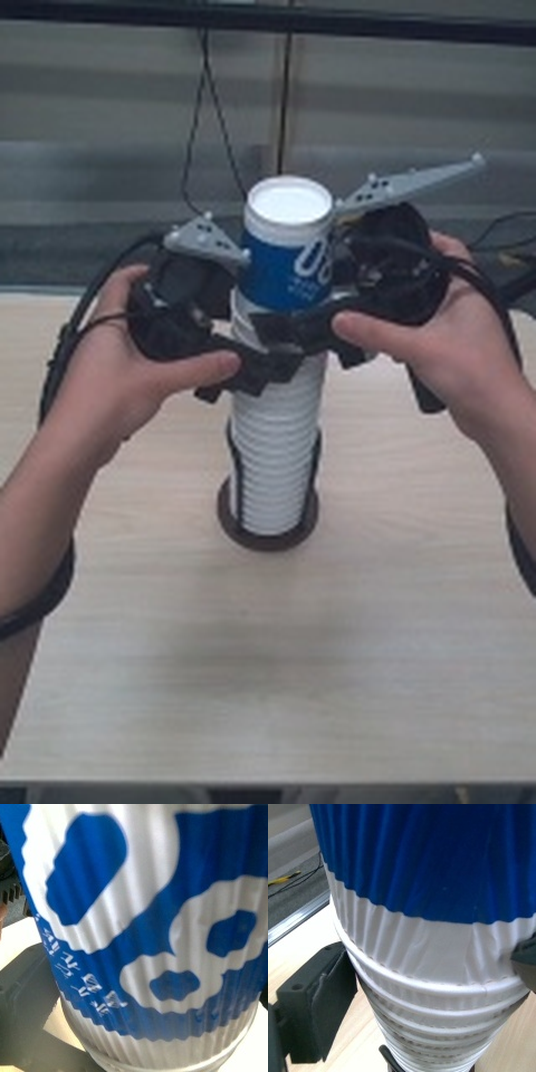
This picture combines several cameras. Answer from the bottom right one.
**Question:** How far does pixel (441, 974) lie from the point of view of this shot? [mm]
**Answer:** 61

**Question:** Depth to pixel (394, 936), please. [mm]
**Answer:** 58

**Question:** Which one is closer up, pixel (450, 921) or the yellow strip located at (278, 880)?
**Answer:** pixel (450, 921)

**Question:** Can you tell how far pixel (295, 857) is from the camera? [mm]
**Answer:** 1764

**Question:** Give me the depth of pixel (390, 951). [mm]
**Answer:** 62

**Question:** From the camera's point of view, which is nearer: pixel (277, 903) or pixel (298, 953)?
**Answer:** pixel (298, 953)

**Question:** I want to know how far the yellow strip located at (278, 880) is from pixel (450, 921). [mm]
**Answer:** 1769

